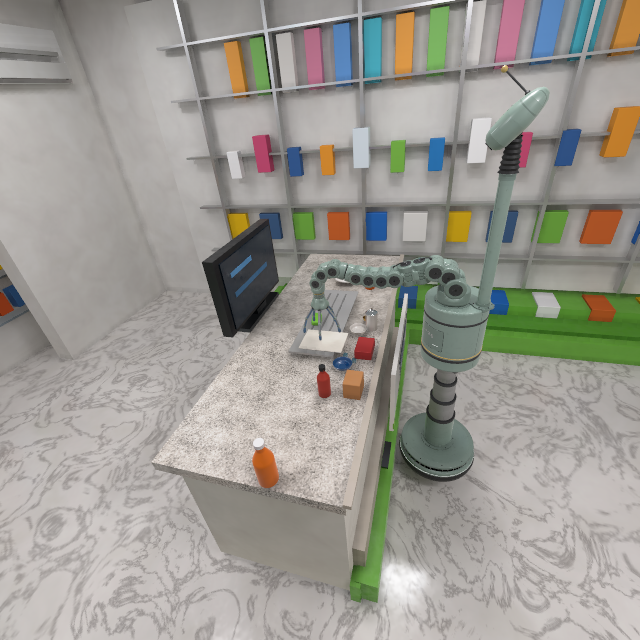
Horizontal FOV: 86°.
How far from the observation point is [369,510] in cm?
175.1

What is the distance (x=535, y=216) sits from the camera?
120.41 inches

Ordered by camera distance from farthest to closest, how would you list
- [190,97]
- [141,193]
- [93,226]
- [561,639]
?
1. [141,193]
2. [93,226]
3. [190,97]
4. [561,639]

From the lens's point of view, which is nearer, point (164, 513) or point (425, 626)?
point (425, 626)

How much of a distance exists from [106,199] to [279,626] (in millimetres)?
4262

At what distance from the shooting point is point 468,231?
10.523 ft

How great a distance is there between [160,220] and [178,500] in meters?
3.35

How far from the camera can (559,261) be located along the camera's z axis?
3.20 meters

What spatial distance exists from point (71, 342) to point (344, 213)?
3.17 m

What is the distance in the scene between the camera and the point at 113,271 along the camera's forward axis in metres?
4.08

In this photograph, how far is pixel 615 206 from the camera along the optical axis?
2.86 metres

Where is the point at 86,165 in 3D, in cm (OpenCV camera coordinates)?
(-247.9, -164.0, 365.8)

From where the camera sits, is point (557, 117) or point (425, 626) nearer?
point (425, 626)

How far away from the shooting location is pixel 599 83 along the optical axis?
248.6 cm

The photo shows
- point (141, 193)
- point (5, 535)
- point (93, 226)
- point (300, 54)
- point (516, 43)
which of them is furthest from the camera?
point (141, 193)

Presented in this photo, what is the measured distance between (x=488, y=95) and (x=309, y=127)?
1494 millimetres

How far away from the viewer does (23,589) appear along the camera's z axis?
189.2cm

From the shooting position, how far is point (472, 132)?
2.75 m

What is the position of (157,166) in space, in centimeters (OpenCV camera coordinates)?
(-184.7, -174.4, 391.5)

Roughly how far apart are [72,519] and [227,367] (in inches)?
60.30

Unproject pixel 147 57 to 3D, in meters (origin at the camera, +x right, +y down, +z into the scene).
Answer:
(-1.619, -2.463, 3.233)

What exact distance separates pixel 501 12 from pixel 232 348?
349.5 centimetres
